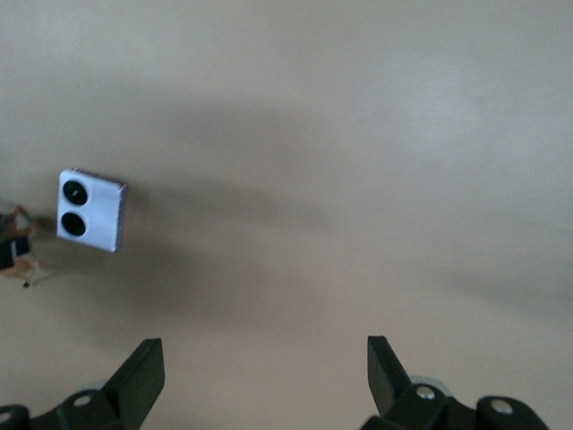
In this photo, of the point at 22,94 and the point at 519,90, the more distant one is the point at 22,94.
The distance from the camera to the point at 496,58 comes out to 32.3 cm.
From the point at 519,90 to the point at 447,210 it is 13.2 cm.
